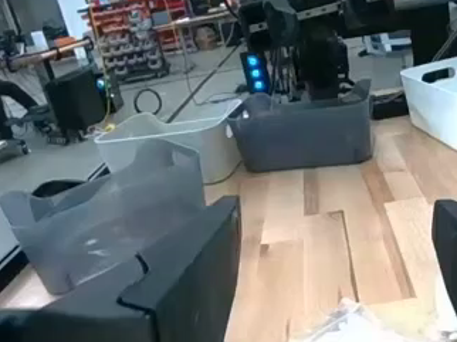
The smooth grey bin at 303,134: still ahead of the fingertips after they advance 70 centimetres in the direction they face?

No.

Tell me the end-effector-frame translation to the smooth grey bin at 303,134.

Go 0.4 centimetres to the left, 12.2 centimetres down and 39.8 centimetres forward.

